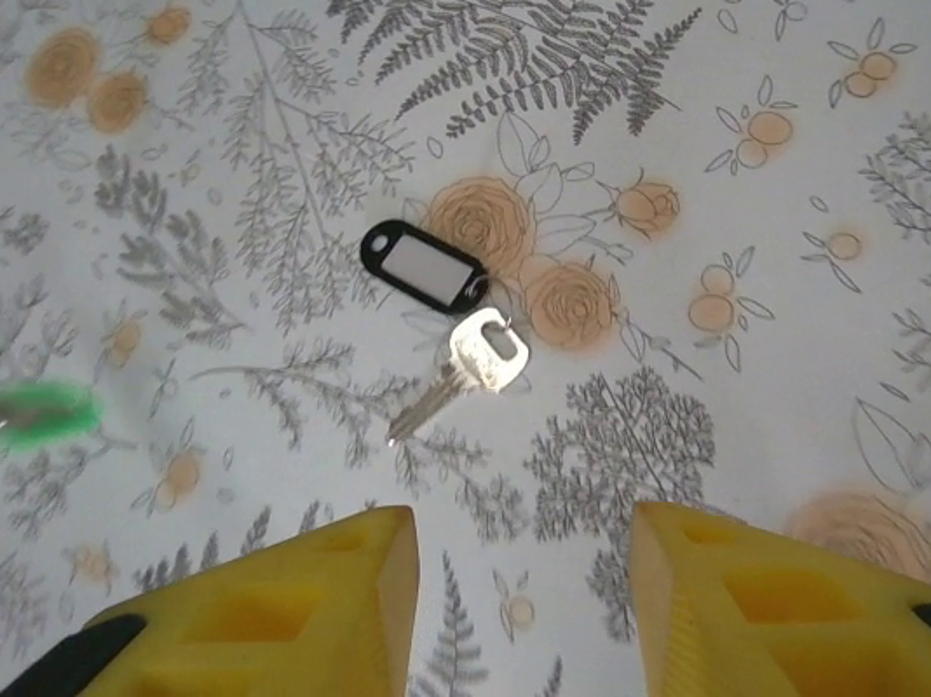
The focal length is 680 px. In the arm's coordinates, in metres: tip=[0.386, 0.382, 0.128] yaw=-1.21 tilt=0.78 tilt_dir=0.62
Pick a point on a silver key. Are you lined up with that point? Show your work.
Silver key: at (473, 366)
Where the gripper would land, going straight down: (617, 516)
Gap right in the picture ≈ -0.042 m
Gap up in the picture ≈ 0.045 m
Picture right, in the arm's axes = (cos(yaw), sin(yaw)) = (cos(-1.21), sin(-1.21)) = (0.353, -0.936)
Picture up, in the arm's axes = (-sin(yaw), cos(yaw)) = (0.936, 0.353)
Move = gap right · picture right + gap up · picture up = -0.042 · (0.353, -0.936) + 0.045 · (0.936, 0.353) = (0.027, 0.055) m
New position = tip + move = (0.386, 0.382) + (0.027, 0.055) = (0.413, 0.437) m
Distance to move = √(0.027² + 0.055²) = 0.061 m
Lined up (within 0.02 m)? 0.061 ≥ 0.02, so no
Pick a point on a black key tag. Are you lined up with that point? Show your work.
Black key tag: at (415, 262)
Where the gripper would land, going straight down: (617, 516)
Gap right in the picture ≈ -0.061 m
Gap up in the picture ≈ 0.081 m
Picture right, in the arm's axes = (cos(yaw), sin(yaw)) = (cos(-1.21), sin(-1.21)) = (0.353, -0.936)
Picture up, in the arm's axes = (-sin(yaw), cos(yaw)) = (0.936, 0.353)
Move = gap right · picture right + gap up · picture up = -0.061 · (0.353, -0.936) + 0.081 · (0.936, 0.353) = (0.054, 0.086) m
New position = tip + move = (0.386, 0.382) + (0.054, 0.086) = (0.440, 0.468) m
Distance to move = √(0.054² + 0.086²) = 0.102 m
Lined up (within 0.02 m)? 0.102 ≥ 0.02, so no
